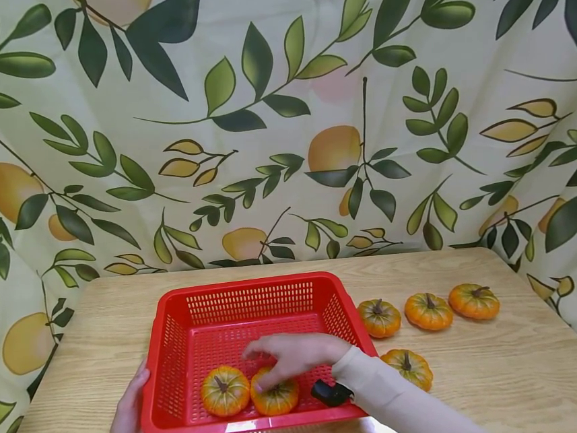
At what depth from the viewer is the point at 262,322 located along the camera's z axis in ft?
2.082

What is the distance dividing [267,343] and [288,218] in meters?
0.304

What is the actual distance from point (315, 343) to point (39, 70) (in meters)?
0.576

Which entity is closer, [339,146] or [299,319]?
[339,146]

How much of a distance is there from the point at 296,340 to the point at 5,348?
485 millimetres

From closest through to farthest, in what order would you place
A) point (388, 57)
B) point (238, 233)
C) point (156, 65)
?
point (156, 65) < point (388, 57) < point (238, 233)

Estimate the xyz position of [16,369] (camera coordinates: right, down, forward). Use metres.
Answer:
(-0.469, 0.296, 0.475)

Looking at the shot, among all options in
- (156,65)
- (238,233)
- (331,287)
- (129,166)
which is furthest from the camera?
(238,233)

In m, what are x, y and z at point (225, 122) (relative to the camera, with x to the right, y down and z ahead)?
(-0.104, -0.171, 0.508)

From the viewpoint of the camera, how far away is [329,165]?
0.599m

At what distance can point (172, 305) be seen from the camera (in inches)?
22.32

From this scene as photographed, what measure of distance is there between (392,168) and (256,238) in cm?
32.9

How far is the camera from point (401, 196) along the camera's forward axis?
726mm

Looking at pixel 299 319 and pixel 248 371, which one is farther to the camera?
pixel 299 319

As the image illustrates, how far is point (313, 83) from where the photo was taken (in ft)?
1.647

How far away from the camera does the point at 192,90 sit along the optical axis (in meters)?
0.461

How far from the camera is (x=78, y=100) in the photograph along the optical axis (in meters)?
0.447

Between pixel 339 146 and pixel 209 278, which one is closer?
pixel 339 146

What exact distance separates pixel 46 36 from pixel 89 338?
1.992ft

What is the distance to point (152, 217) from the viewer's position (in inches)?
25.00

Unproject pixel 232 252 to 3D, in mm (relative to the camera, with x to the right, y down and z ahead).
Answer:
(-134, 95, 736)

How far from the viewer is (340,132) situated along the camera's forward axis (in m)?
0.547

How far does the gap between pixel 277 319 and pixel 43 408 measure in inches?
17.96
